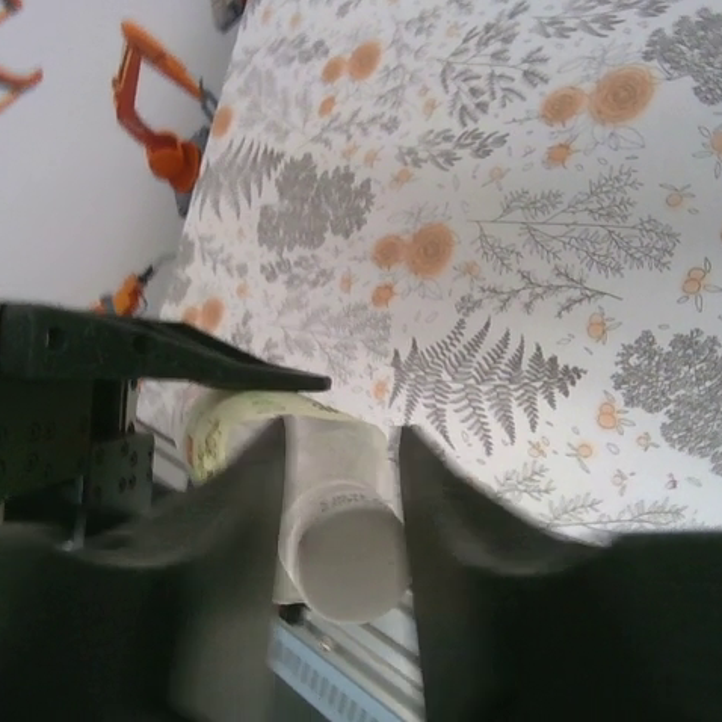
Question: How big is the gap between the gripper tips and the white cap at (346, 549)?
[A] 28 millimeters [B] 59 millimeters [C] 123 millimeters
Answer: A

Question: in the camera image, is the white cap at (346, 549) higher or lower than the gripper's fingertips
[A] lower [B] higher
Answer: A

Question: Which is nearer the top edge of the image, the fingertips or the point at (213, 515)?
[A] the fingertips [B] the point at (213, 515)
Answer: A

